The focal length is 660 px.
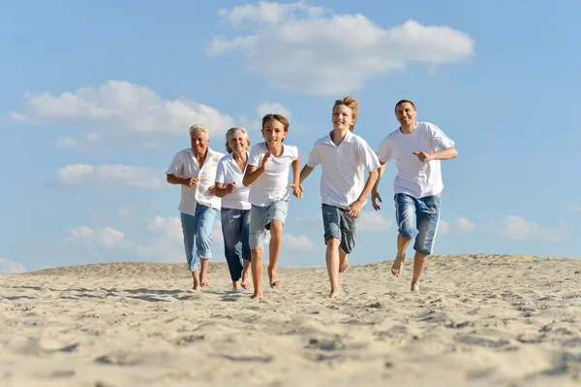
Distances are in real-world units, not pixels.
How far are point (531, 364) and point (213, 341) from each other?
191cm

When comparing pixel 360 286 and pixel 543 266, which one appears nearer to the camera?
pixel 360 286

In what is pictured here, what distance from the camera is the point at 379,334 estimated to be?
14.4ft

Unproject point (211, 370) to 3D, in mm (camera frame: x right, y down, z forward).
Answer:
(-410, 921, 3420)

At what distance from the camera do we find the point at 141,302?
25.5 feet

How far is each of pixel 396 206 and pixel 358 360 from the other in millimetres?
4366

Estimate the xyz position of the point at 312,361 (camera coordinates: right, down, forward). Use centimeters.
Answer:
(12, 94, 369)

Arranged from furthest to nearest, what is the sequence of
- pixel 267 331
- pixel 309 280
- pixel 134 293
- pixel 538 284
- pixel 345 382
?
pixel 309 280 → pixel 538 284 → pixel 134 293 → pixel 267 331 → pixel 345 382

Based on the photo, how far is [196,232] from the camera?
899 centimetres

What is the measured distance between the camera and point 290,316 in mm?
5199

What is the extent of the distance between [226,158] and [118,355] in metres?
4.15

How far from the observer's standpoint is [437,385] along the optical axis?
3119 mm

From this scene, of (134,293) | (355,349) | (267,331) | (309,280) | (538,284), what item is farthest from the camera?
(309,280)

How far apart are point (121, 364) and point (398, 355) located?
157cm

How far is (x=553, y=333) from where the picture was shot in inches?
178

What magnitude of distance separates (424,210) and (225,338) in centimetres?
407

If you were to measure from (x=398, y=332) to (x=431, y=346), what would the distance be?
49 centimetres

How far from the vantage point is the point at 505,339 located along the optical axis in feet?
13.9

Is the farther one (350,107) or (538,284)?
(538,284)

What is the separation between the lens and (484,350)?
12.7 ft

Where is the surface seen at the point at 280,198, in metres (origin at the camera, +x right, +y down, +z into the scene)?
(-0.11, 0.05, 7.16)

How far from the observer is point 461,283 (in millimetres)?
12312

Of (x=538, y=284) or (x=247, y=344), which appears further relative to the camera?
(x=538, y=284)
